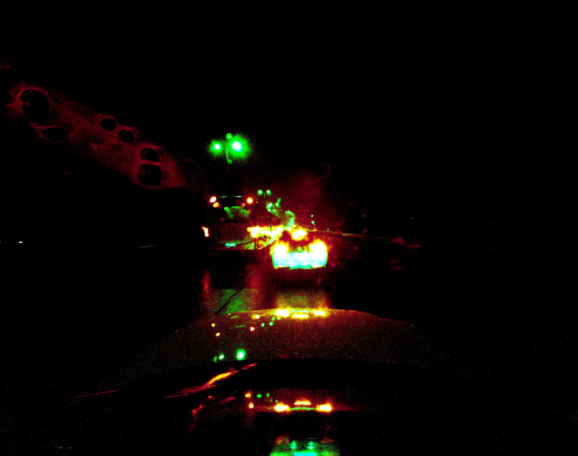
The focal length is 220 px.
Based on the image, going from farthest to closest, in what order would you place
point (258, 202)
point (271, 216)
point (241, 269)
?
point (271, 216) > point (258, 202) > point (241, 269)

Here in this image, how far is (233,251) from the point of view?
35.0ft

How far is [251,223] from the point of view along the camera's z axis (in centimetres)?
1067

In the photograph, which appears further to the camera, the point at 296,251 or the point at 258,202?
the point at 258,202

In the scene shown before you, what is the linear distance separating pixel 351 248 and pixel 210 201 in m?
9.51

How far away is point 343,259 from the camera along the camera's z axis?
10.0 meters

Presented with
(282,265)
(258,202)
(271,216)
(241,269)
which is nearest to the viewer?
(282,265)

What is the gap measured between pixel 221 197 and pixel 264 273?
17.5ft

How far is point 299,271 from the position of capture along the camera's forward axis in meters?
6.82

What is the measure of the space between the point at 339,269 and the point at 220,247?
5.96 metres

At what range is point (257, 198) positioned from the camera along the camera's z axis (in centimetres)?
1087

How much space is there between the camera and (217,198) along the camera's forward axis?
1073cm

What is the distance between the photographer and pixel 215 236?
10615 mm

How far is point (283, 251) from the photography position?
6356mm

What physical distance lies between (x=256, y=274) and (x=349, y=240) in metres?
17.2

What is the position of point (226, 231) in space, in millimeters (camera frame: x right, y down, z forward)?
(-3267, 213, 10624)

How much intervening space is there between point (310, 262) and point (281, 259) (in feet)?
2.80

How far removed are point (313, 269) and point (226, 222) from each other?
5966mm

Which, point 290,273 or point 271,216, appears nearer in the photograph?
point 290,273

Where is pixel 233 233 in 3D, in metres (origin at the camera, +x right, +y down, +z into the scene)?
(-2.95, 0.34, 10.65)

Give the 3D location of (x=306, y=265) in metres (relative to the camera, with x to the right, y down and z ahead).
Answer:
(0.38, 1.13, 6.27)

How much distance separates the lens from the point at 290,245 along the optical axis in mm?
6391
